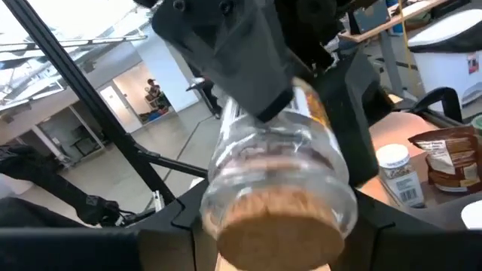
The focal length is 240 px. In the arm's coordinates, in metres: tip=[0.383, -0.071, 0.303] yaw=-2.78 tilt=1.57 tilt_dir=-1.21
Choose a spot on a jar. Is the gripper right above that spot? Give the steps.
Jar: at (399, 175)
Spot straight below the gripper: (265, 178)
Error right in the image ≈ 0.148 m
Error up in the image ≈ 0.227 m
Image right, in the arm's axes = (cos(yaw), sin(yaw)) = (cos(-2.78), sin(-2.78)) = (-0.935, -0.354)
Image up, in the arm's axes = (-sin(yaw), cos(yaw)) = (0.354, -0.935)
Move = error right × image right + error up × image up = 0.148 × (-0.935, -0.354) + 0.227 × (0.354, -0.935) = (-0.058, -0.265) m
New position = tip + move = (0.383, -0.071) + (-0.058, -0.265) = (0.325, -0.336) m
Length of the move = √((-0.058)² + (-0.265)²) = 0.271 m
Lined up (within 0.02 m)? 0.271 ≥ 0.02, so no
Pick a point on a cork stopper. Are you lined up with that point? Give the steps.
Cork stopper: at (280, 235)
Spot straight below the gripper: (265, 178)
Error right in the image ≈ 0.004 m
Error up in the image ≈ -0.046 m
Image right, in the arm's axes = (cos(yaw), sin(yaw)) = (cos(-2.78), sin(-2.78)) = (-0.935, -0.354)
Image up, in the arm's axes = (-sin(yaw), cos(yaw)) = (0.354, -0.935)
Move = error right × image right + error up × image up = 0.004 × (-0.935, -0.354) + (-0.046) × (0.354, -0.935) = (-0.020, 0.042) m
New position = tip + move = (0.383, -0.071) + (-0.020, 0.042) = (0.363, -0.029) m
Length of the move = √((-0.020)² + 0.042²) = 0.047 m
Lined up (within 0.02 m)? 0.047 ≥ 0.02, so no
